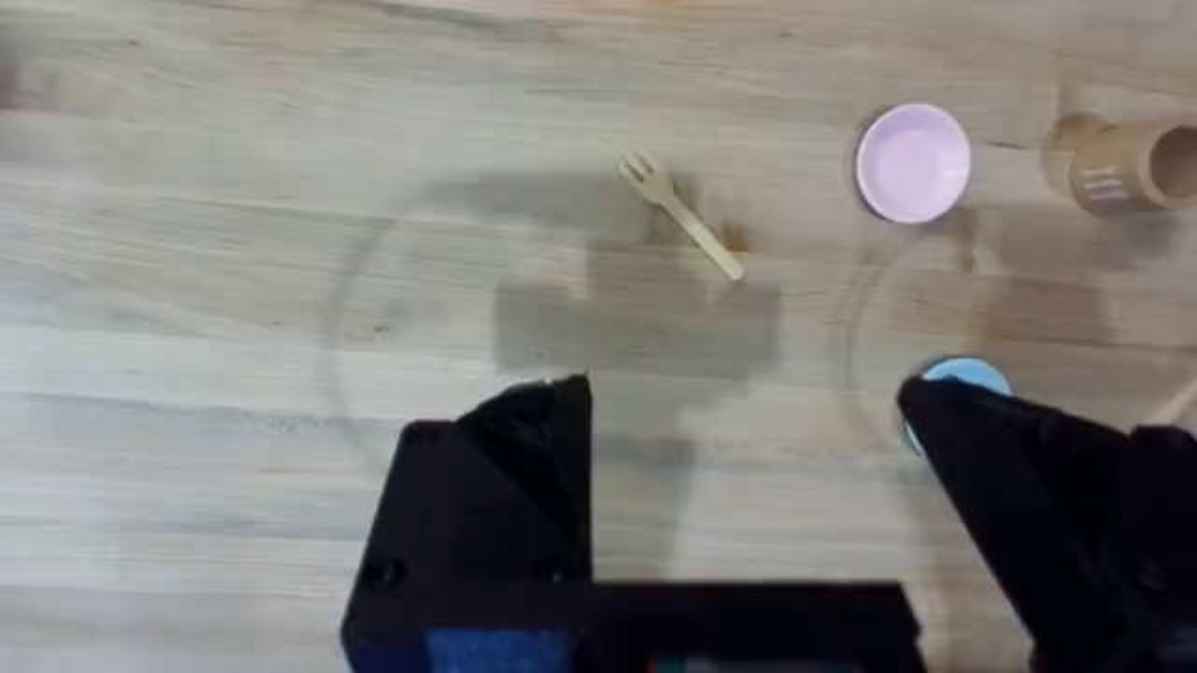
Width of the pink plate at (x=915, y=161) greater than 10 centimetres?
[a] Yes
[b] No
b
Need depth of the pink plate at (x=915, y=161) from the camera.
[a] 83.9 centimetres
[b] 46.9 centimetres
b
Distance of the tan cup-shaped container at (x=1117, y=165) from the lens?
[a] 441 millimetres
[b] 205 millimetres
a
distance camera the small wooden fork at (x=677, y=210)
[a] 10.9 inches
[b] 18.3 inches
b
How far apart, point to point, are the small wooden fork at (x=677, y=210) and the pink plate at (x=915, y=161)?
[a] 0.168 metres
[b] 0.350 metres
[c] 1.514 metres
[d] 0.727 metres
a
